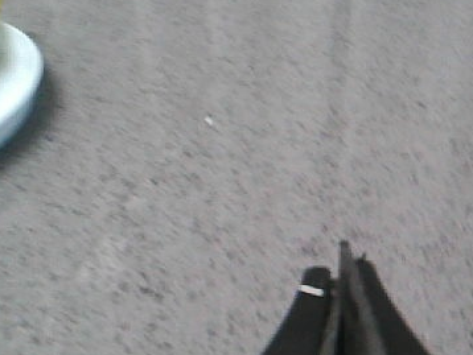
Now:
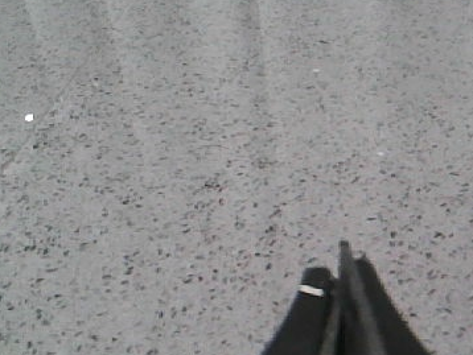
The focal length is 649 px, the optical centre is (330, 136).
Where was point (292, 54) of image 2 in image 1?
[389, 115]
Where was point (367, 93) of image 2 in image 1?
[458, 172]
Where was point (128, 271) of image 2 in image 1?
[230, 331]
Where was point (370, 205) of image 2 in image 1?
[451, 300]
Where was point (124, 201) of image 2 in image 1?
[229, 255]
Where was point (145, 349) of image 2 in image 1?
out of view
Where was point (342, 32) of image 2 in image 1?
[439, 96]
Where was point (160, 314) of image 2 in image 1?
out of view
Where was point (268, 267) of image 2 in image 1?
hidden
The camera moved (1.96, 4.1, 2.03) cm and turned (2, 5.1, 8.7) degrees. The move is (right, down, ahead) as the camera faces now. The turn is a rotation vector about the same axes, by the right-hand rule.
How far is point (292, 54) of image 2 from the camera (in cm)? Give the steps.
Match in image 1: (389, 115)
Lens distortion: small
Corrected for the turn = (389, 115) rotated by (-2, -5.1, -8.7) degrees = (329, 133)
Parallax in y = 133 - 54 = 79 px
Pixels from centre = 133 - 136 = -3 px
Depth = (focal length * move down - pixels from centre * move ahead) / parallax = (649 * 4.1 - (-3) * 2.03) / 79 = (2660.9 - (-6.09)) / 79 = 2666.99 / 79 = 33.8 cm
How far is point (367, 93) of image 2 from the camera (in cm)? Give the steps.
Match in image 1: (458, 172)
Lens distortion: small
Corrected for the turn = (458, 172) rotated by (-2, -5.1, -8.7) degrees = (405, 179)
Parallax in y = 179 - 93 = 86 px
Pixels from centre = 179 - 136 = 43 px
Depth = (focal length * move down - pixels from centre * move ahead) / parallax = (649 * 4.1 - 43 * 2.03) / 86 = (2660.9 - 87.29) / 86 = 2573.61 / 86 = 29.9 cm
